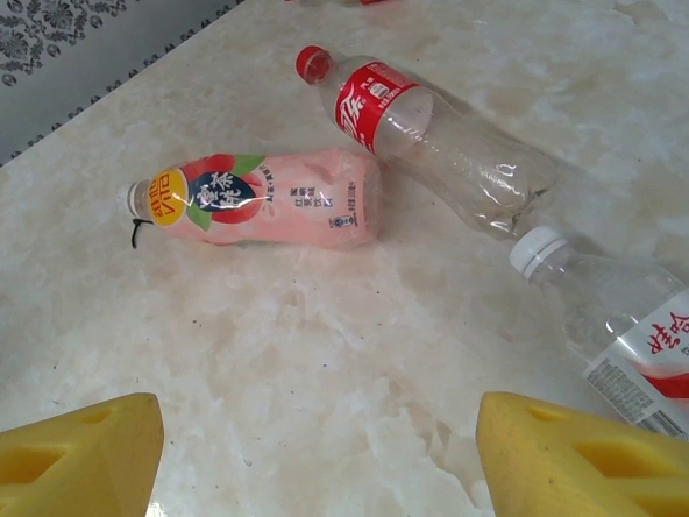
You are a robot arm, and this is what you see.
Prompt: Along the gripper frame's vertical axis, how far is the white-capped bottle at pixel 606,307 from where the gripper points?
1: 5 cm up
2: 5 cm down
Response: 2

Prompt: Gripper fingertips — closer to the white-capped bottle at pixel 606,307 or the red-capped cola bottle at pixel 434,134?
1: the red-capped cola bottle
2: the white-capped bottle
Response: 2

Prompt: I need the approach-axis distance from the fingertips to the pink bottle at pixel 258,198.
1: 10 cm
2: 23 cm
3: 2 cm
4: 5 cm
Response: 2

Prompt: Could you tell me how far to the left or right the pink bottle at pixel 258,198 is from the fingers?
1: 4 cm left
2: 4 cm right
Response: 1

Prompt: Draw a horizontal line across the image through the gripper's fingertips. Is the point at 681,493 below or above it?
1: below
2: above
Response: 1

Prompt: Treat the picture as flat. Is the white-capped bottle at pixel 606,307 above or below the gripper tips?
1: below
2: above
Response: 2

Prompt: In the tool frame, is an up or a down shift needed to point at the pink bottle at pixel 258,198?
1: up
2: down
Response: 2

